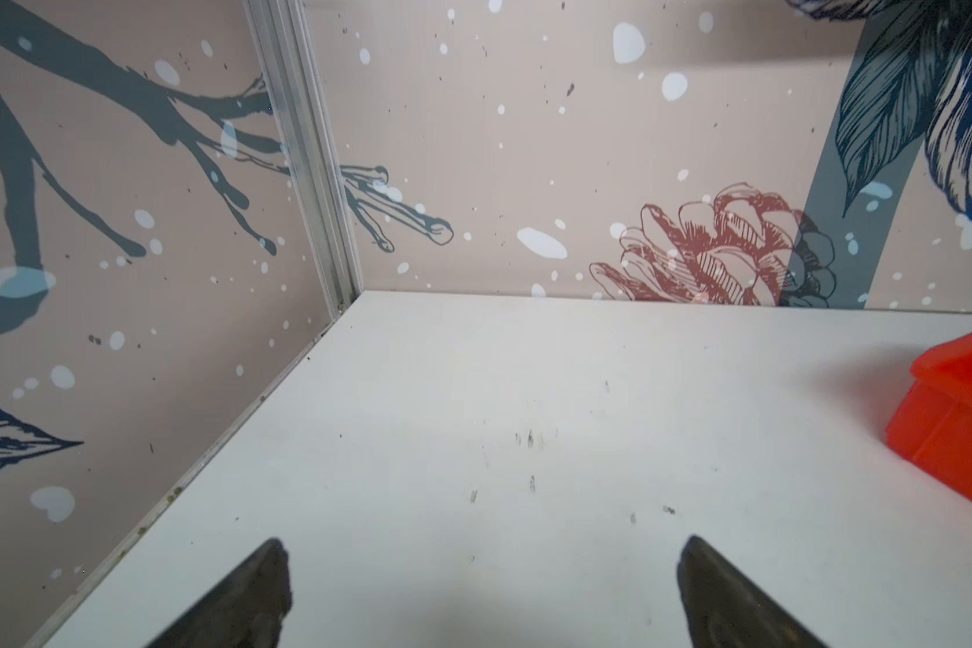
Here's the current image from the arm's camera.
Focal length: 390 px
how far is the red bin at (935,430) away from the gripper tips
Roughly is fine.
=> ~32 centimetres.
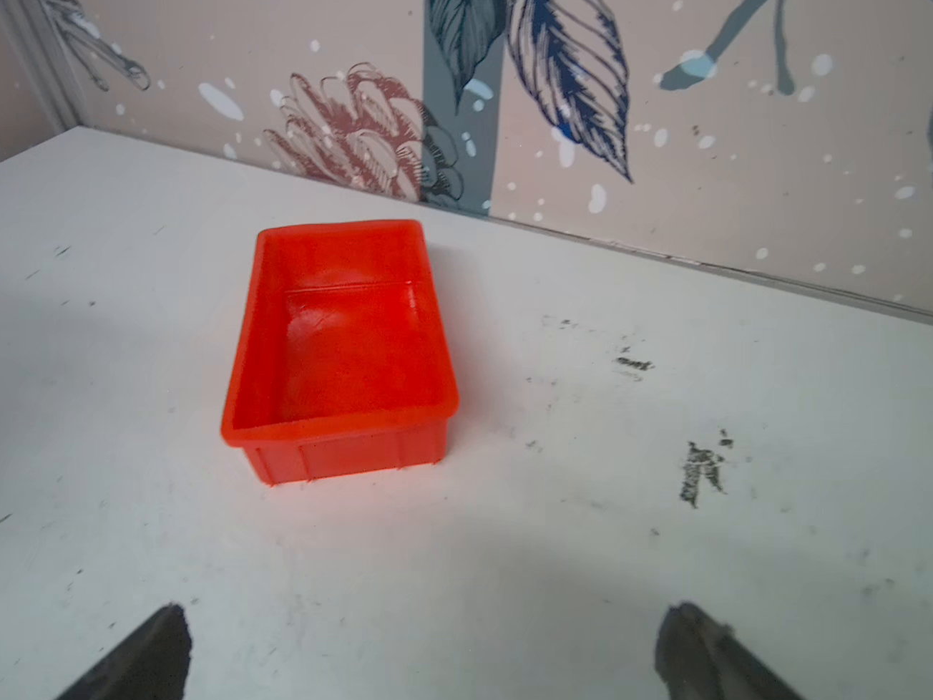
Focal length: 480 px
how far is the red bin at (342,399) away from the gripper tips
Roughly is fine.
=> ~26 centimetres.
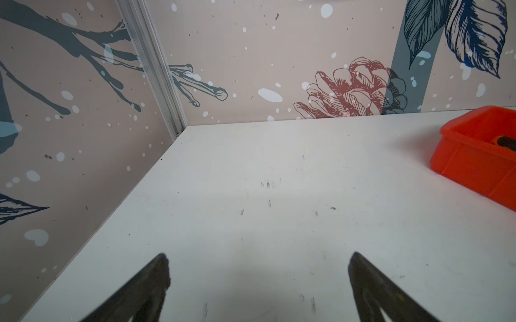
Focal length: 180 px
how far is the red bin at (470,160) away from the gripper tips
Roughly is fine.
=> ~30 centimetres.
